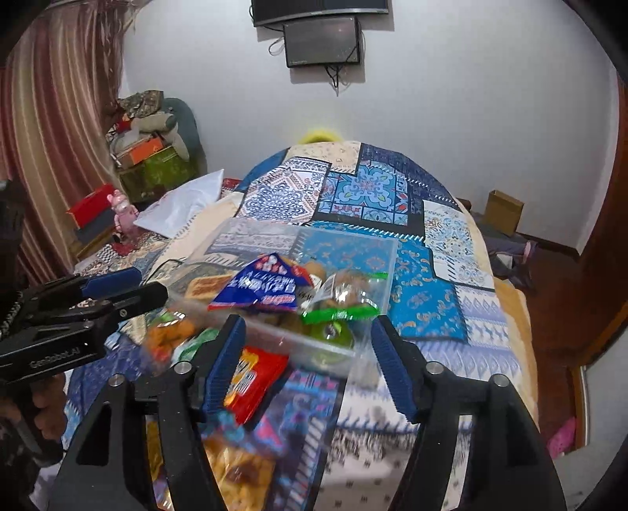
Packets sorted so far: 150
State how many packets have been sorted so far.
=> 150 packets
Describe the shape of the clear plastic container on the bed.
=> Rectangular, open-topped
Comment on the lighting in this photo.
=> The room is lit fairly evenly, with a bright pale wall and darker areas at the edges.
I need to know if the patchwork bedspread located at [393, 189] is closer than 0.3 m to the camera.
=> No
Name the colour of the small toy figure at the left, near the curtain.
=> Pink
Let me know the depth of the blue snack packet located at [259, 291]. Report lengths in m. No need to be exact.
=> About 0.24 m
